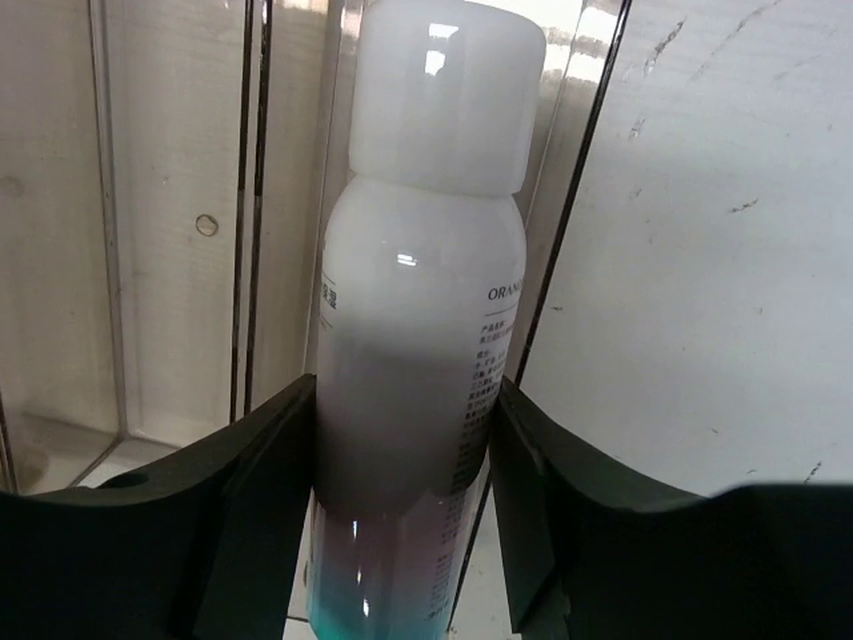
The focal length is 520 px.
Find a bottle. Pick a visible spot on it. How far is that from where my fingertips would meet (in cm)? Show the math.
Where the fingertips would meet: at (404, 386), depth ≈ 14.9 cm
Bottle: at (424, 234), depth ≈ 9.6 cm
Ahead = object depth - fingertip depth = 9.6 - 14.9 = -5.3 cm
Right of the fingertips ≈ 0.6 cm
Down from the fingertips ≈ -3.4 cm
Straight-line distance = sqrt(ahead^2 + right^2 + down^2) = sqrt((-5.3)^2 + 0.6^2 + (-3.4)^2) = 6.3 cm
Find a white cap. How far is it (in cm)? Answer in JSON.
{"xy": [448, 72], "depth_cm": 8.7}
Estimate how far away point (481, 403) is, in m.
0.116
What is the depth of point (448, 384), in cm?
10.7
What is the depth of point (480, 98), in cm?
8.9
